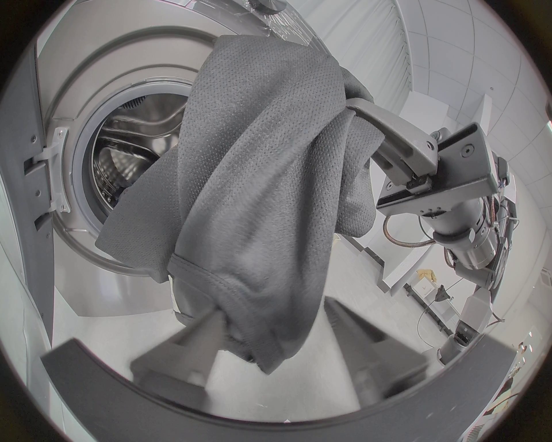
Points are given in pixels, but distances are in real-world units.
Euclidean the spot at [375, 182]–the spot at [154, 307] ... 2.70 meters.
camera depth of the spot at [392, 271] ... 1.38 meters.
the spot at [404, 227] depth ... 1.91 meters.
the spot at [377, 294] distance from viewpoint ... 1.26 meters.
